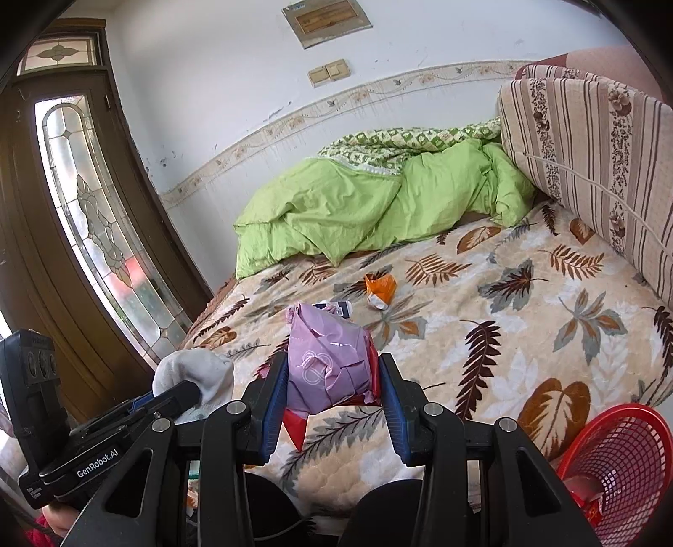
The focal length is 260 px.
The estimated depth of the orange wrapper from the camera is 20 inches.
